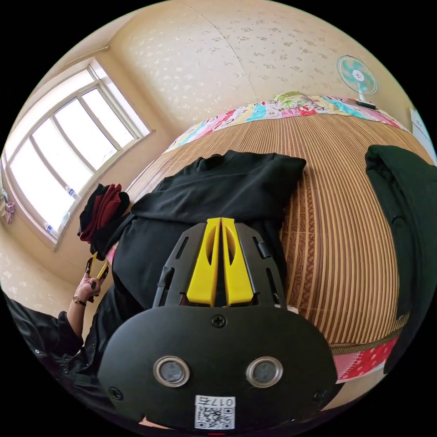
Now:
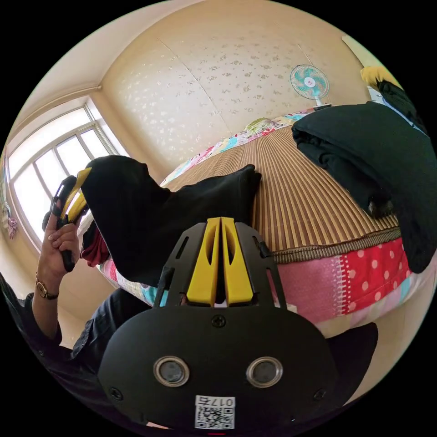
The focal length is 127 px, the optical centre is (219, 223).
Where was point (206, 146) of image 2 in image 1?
[226, 108]
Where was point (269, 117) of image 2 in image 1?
[305, 92]
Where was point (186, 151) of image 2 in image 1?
[202, 111]
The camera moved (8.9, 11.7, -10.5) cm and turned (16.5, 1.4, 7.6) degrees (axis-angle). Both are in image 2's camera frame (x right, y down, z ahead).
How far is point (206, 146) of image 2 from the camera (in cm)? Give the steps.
Same point in image 1: (226, 108)
Lens distortion: too large to triangulate
Depth ≈ 192.3 cm
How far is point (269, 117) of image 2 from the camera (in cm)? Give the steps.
Same point in image 1: (305, 92)
Lens distortion: too large to triangulate
Depth ≈ 137.1 cm
